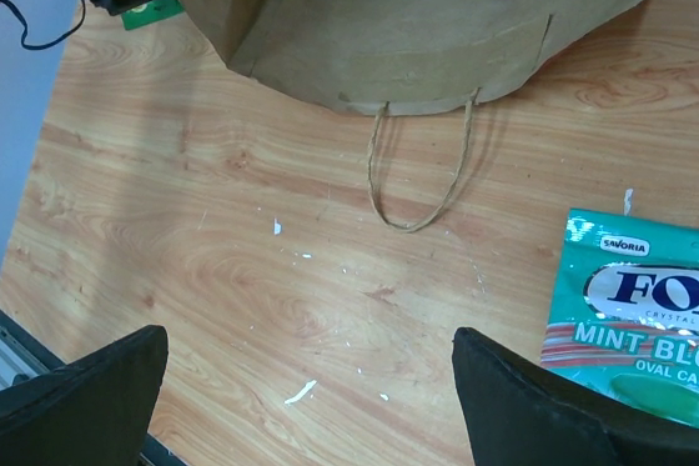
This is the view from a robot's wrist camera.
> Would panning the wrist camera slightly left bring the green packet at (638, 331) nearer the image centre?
no
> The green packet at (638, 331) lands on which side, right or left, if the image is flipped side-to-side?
left
